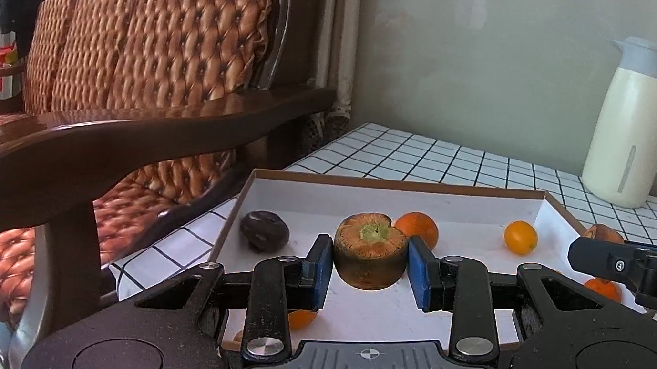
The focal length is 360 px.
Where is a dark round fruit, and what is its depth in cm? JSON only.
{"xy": [264, 230], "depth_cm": 28.3}
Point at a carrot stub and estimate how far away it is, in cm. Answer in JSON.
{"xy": [369, 250], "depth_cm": 13.2}
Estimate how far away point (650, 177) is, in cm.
45.0
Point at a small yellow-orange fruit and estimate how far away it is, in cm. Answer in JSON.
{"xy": [521, 237], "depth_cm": 32.5}
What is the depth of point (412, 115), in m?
0.716
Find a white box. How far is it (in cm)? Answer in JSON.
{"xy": [466, 204], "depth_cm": 37.4}
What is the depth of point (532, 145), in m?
0.635
